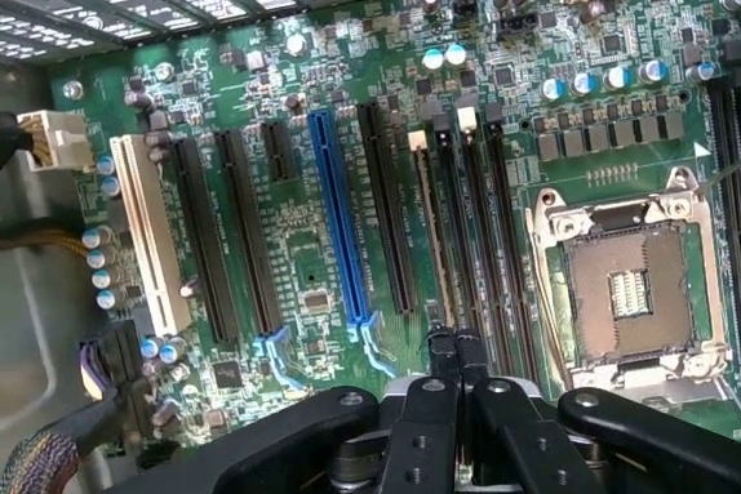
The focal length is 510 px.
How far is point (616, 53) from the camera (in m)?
0.209
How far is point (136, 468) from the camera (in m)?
0.230
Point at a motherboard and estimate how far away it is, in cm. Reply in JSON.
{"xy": [324, 80], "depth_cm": 21.5}
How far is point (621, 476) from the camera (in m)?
0.095
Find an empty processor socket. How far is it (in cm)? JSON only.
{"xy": [631, 288], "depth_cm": 21.8}
